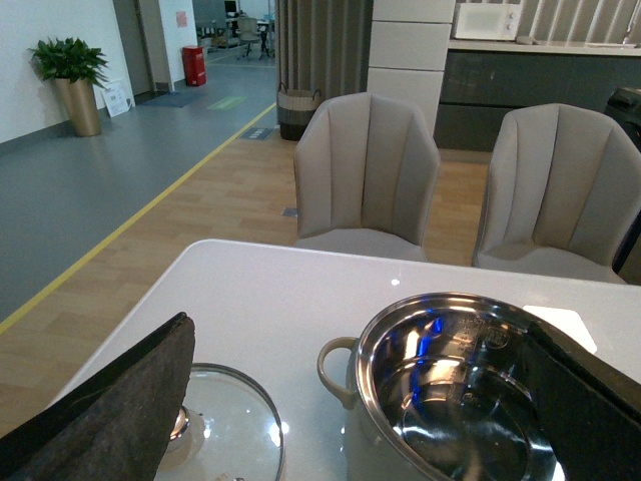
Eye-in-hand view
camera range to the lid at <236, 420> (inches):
19.1
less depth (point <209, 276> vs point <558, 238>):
point <209, 276>
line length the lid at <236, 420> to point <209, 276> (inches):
12.7
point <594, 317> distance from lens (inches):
26.2
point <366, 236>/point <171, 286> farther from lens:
point <366, 236>
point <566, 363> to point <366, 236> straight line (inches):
53.6
